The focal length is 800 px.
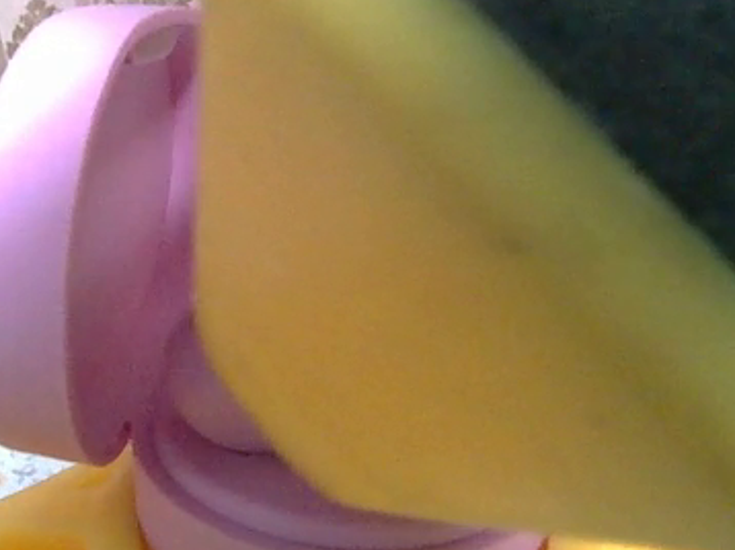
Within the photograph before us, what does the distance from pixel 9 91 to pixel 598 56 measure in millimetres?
43

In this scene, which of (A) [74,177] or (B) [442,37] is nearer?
(B) [442,37]

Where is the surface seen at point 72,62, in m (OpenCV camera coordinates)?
(-0.021, -0.015, 0.056)

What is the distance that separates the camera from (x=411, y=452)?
0.04 metres

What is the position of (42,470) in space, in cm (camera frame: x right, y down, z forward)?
(-18.6, 11.1, 45.9)

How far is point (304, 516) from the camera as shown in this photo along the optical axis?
0.06m

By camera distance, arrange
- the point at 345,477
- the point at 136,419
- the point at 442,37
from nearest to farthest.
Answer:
the point at 442,37 < the point at 345,477 < the point at 136,419

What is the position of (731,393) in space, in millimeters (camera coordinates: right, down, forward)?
(13, 4, 29)

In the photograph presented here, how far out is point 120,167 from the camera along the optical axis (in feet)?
0.21

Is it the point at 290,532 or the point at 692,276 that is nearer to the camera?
the point at 692,276

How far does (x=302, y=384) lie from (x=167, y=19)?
0.04 metres

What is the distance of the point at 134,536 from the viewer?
7.4cm

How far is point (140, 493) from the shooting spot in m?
0.07

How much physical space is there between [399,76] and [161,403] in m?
0.05

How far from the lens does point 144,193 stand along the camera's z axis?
7.2 centimetres

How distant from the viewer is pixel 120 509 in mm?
77

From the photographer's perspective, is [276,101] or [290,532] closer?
[276,101]

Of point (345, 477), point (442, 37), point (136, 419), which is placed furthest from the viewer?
point (136, 419)

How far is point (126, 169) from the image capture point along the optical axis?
2.64 inches

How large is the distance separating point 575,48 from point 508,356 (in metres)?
0.01

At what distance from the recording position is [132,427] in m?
0.07
